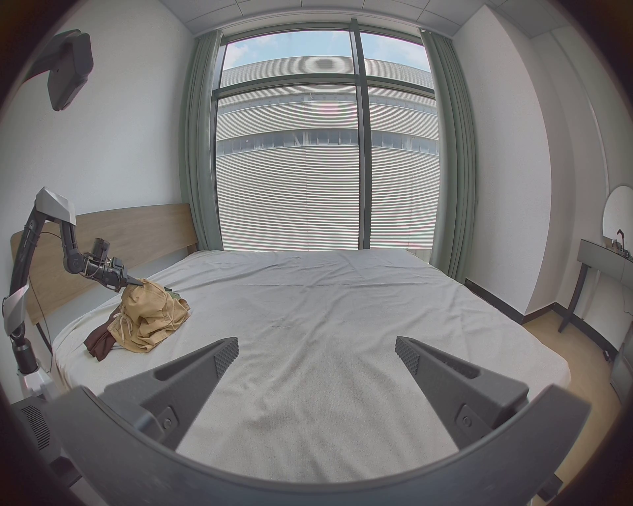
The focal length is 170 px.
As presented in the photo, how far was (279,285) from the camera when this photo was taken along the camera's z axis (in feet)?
2.715

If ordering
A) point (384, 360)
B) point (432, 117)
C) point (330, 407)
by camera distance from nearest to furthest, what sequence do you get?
1. point (330, 407)
2. point (384, 360)
3. point (432, 117)

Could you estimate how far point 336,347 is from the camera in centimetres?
44.2

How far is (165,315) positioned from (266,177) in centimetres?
136.4

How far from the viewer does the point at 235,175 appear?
4.791 ft

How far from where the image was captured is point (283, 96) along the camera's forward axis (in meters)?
1.271

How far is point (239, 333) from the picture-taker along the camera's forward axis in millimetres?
500

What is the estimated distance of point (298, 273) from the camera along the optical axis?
970 millimetres

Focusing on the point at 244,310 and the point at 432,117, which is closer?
the point at 244,310

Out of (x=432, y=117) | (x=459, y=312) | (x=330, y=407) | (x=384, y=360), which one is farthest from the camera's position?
(x=432, y=117)

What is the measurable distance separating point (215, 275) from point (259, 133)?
133.8 centimetres

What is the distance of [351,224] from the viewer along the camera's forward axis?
5.232 ft

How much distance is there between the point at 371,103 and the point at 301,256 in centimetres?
153.0

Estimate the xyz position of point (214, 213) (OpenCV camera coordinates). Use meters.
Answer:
(-0.940, -0.369, 1.427)

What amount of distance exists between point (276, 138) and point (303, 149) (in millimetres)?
276

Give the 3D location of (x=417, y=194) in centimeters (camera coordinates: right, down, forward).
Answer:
(95.0, -54.8, 140.3)

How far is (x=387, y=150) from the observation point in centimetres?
131.9

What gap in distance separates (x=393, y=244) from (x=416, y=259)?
14.88 inches

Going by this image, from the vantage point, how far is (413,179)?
4.495 feet

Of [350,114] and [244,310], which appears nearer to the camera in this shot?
[244,310]

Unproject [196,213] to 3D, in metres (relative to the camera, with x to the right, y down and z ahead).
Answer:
(-1.108, -0.366, 1.375)

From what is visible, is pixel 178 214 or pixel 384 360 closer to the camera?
pixel 384 360

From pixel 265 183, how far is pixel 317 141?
24.34 inches
